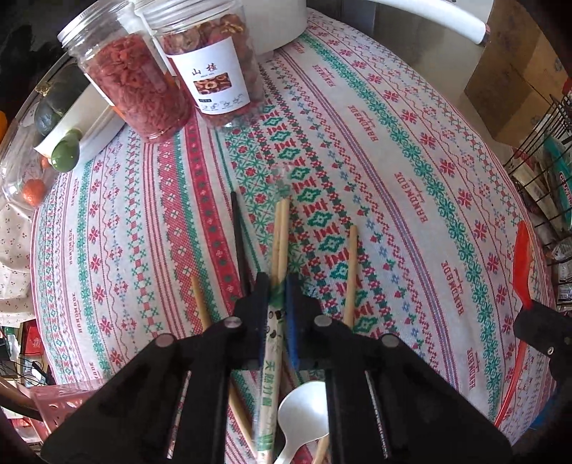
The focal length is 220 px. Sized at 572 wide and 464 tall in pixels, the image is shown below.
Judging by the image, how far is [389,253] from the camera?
12.3 cm

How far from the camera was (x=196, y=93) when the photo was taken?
0.125 m

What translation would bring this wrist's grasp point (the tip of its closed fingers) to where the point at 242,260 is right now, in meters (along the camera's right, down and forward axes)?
(-0.021, -0.012, 0.004)

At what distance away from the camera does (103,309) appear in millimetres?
135

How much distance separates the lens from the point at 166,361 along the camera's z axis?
55 mm

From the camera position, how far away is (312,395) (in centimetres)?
8.9

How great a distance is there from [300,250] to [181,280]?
8.2 cm

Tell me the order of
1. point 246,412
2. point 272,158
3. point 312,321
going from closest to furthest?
point 312,321
point 246,412
point 272,158

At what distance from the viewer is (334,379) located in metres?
0.050

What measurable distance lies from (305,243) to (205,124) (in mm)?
137

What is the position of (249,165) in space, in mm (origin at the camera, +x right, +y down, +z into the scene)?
(-19, -43, 154)

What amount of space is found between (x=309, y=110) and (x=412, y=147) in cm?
9.0

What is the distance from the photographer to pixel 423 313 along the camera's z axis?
10.7 centimetres

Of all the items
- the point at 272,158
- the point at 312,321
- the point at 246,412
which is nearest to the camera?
the point at 312,321

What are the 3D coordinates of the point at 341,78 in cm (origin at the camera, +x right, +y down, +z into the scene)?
(6.4, -14.2, 17.3)

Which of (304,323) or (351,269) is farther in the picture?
(351,269)

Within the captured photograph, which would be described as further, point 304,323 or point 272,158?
point 272,158

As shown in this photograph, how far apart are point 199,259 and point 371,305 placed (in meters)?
0.113

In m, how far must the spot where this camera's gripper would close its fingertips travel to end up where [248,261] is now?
0.021

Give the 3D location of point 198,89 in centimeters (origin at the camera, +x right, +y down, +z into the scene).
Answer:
(-5.2, -9.0, 12.0)

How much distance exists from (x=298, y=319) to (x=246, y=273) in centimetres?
5.9

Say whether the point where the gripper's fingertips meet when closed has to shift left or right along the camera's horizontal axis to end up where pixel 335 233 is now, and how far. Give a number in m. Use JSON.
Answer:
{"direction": "right", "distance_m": 0.036}

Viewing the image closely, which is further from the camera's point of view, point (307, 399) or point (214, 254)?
point (214, 254)

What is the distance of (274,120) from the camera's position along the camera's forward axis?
0.165 m

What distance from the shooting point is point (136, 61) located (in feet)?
0.326

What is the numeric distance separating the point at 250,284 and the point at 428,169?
0.505 ft

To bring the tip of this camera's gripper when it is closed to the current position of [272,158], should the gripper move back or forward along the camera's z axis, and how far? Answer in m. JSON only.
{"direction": "forward", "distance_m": 0.023}
